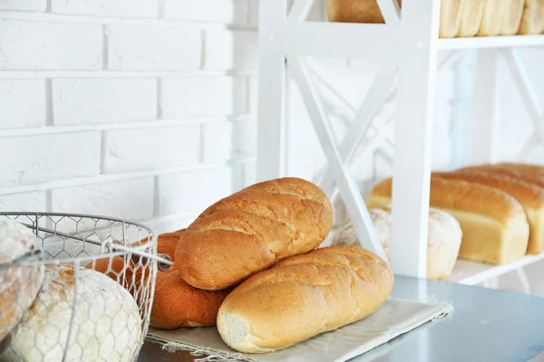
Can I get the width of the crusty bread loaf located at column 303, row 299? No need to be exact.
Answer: Maybe 10 centimetres.
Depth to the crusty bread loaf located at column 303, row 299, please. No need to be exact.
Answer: 162 centimetres, roughly.
